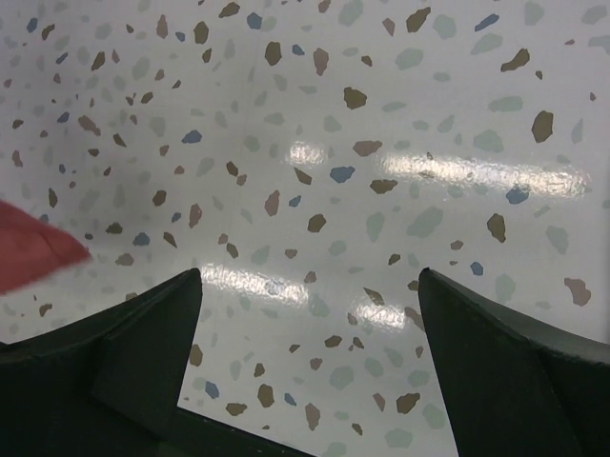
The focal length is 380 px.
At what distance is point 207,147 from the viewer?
0.314 metres

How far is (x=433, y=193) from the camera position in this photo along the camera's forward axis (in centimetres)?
26.2

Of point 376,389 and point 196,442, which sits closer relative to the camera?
point 376,389

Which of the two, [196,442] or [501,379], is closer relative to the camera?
[501,379]

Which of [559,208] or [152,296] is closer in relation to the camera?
[152,296]

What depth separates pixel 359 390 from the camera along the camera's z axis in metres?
0.279

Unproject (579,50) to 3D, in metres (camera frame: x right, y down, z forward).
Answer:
(0.169, -0.117, 0.235)

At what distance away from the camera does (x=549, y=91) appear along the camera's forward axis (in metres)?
0.240

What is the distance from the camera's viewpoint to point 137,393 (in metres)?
0.095

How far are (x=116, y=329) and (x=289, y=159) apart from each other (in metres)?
0.223

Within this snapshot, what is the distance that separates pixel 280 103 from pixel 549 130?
190 mm

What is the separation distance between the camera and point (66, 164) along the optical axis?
1.181ft

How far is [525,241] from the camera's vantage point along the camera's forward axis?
24.5 cm

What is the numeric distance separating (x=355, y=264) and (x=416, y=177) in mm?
76

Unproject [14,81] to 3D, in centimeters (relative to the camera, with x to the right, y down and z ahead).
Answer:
(-30.4, -15.6, 37.8)

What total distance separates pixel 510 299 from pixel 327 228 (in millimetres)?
135

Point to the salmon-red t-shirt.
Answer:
(29,252)

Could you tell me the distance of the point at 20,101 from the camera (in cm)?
37.6
